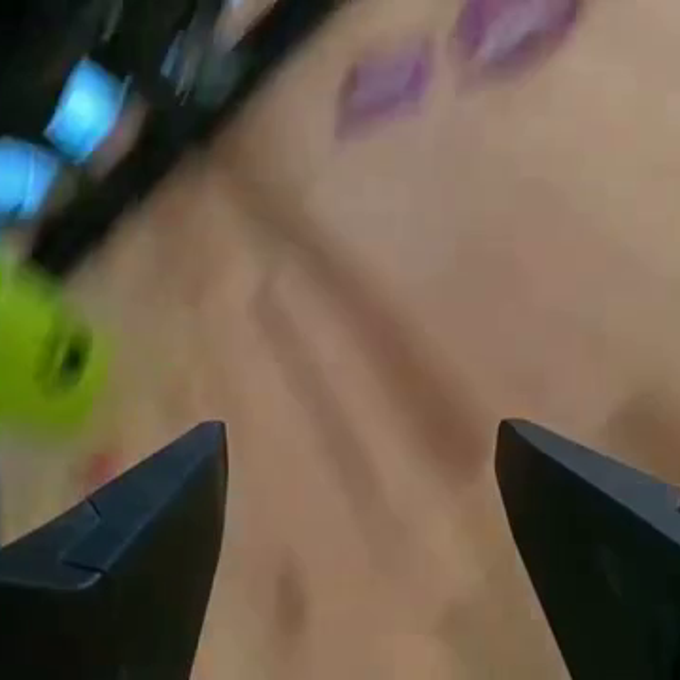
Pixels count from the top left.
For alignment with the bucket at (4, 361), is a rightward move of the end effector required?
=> No
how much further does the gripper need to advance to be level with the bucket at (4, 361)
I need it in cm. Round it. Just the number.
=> 34
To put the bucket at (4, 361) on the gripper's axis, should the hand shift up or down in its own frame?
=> down
